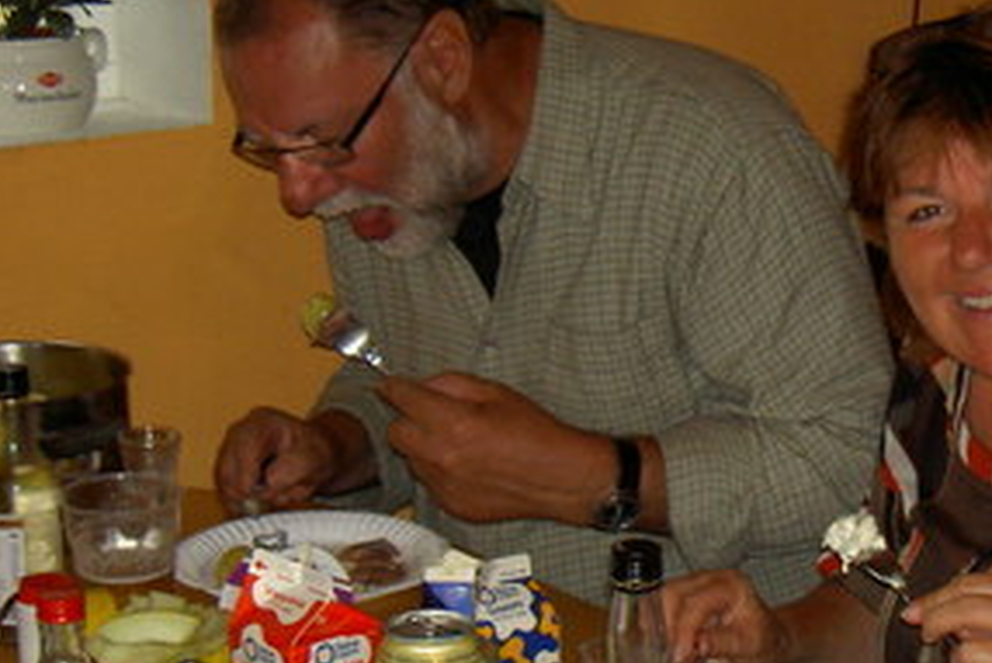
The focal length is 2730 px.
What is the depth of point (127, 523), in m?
2.264
